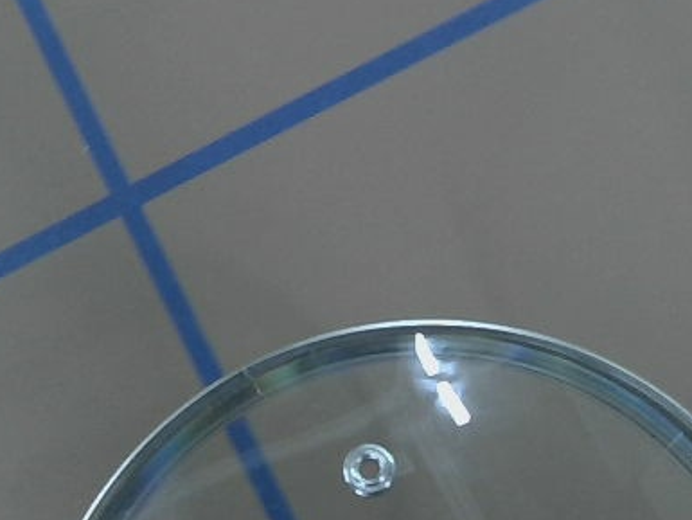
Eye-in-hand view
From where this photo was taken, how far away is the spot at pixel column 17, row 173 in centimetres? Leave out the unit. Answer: 36
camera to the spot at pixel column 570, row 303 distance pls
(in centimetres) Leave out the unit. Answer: 33
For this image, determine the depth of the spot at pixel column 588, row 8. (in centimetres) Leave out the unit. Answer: 34
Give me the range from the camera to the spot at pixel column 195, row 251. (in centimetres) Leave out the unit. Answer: 35
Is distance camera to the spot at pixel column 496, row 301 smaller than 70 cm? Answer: yes
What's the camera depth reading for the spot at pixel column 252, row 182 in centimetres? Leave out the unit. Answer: 35
